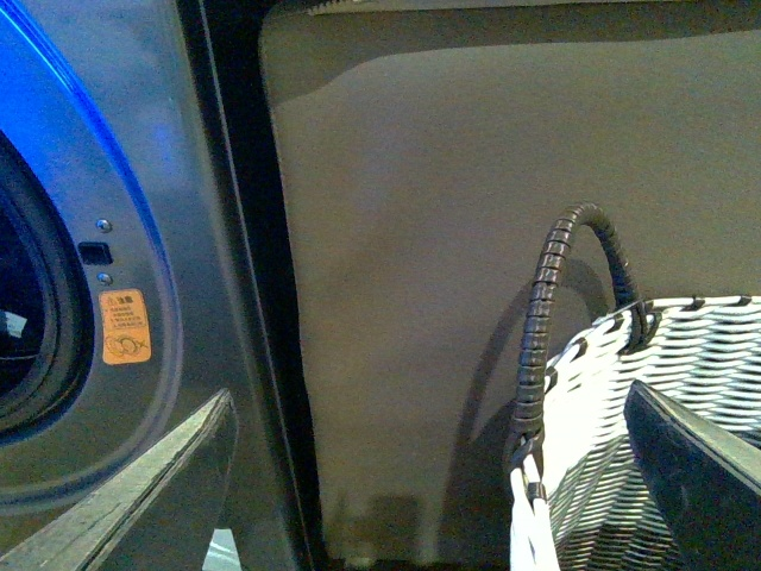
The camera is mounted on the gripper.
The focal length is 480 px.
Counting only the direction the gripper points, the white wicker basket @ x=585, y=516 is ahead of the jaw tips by 8.0 inches.
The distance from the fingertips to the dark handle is 6.6 inches.
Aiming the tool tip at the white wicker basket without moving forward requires 7.3 inches to the right and 13.4 inches down.
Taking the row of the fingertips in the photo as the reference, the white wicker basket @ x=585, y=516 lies below it.
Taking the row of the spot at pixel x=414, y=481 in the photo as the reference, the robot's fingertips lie above it.
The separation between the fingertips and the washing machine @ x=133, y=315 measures 11.8 inches.
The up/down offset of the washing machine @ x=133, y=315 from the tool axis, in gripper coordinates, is 4.5 inches down.
